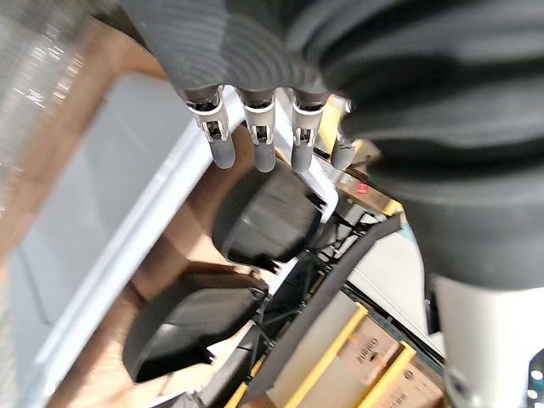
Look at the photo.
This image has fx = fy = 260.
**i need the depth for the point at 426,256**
The camera is 0.074 metres from the point at 426,256.

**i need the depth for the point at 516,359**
The camera is 0.061 metres from the point at 516,359.

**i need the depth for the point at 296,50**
The camera is 0.066 metres from the point at 296,50.

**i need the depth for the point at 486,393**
The camera is 0.068 metres from the point at 486,393.

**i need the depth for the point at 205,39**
The camera is 0.070 metres from the point at 205,39.

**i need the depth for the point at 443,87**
The camera is 0.048 metres from the point at 443,87.

